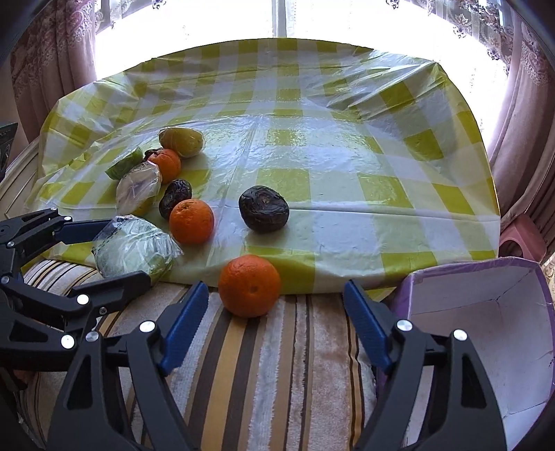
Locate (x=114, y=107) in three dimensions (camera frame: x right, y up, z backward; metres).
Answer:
(-0.468, 0.349, -0.405)

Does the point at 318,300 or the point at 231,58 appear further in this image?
the point at 231,58

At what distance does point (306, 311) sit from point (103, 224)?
177 mm

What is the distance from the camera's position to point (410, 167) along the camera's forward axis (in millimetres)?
247

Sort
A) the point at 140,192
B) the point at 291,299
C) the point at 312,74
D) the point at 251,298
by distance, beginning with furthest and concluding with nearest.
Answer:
the point at 312,74 → the point at 140,192 → the point at 291,299 → the point at 251,298

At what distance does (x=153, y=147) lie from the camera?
30.1 centimetres

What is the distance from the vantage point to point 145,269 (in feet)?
0.401

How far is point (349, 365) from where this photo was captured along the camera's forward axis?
11.5 centimetres

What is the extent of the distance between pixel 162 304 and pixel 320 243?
130 mm

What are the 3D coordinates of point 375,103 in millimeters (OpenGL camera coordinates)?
(185, 235, -321)

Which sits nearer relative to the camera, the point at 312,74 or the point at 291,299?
the point at 291,299

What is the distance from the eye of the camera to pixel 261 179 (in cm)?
22.5

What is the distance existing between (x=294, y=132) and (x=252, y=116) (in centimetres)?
10.6

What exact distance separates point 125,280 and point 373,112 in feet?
1.405

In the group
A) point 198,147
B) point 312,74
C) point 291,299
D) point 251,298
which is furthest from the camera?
point 312,74

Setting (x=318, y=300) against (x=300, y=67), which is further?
(x=300, y=67)

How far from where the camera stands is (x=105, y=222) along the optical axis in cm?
13.7

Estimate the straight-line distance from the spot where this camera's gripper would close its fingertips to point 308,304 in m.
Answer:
0.036

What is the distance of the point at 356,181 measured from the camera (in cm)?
22.2

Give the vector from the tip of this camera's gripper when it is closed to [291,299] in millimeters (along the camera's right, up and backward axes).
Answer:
(10, -16, -22)

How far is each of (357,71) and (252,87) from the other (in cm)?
26.3

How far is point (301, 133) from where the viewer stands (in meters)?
0.302

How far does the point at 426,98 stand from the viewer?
0.811ft

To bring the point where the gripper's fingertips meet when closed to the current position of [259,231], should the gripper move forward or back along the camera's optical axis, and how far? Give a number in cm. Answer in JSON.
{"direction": "forward", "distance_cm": 4.4}

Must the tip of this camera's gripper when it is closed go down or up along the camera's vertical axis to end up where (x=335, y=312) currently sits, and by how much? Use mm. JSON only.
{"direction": "down", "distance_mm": 26}

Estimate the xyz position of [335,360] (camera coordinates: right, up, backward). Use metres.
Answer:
(0.038, -0.086, -0.116)

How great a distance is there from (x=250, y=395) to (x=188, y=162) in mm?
264
